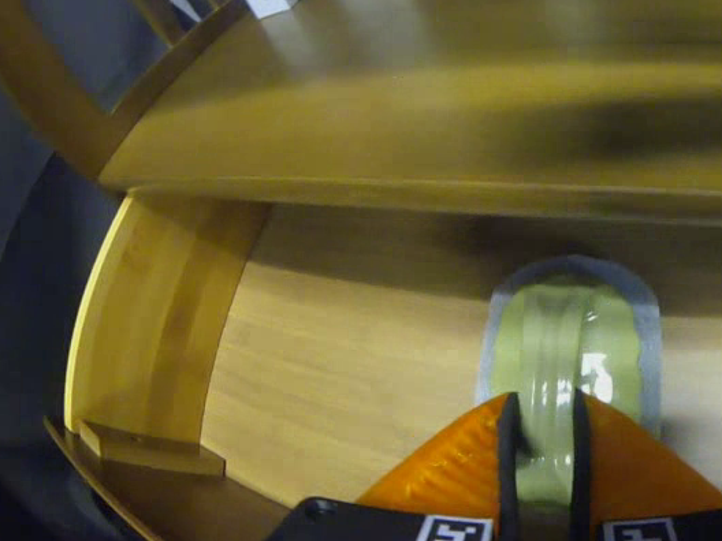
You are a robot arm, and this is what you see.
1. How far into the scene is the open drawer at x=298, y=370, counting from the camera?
25 centimetres
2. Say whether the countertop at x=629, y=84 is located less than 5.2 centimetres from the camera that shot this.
no
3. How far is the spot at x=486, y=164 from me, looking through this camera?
10 centimetres
